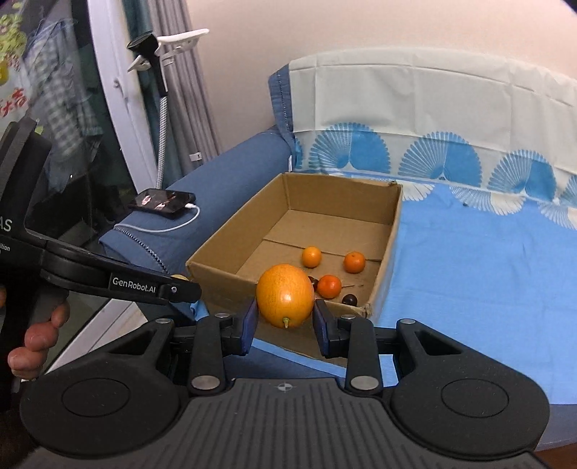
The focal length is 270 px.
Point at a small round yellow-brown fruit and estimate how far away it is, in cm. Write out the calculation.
Location: (285, 293)
Edges: (285, 264), (285, 328)
Span in the image = 328 - 264 = 64 px
Actual span ≈ 3.2 cm
Distance from the camera = focal length * actual span / span in the image = 270 * 3.2 / 64 = 13.5 cm
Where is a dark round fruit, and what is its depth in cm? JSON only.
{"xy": [349, 297], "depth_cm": 39.6}
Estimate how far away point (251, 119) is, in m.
1.091
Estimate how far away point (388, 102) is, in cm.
67.7
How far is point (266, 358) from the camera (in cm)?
39.3
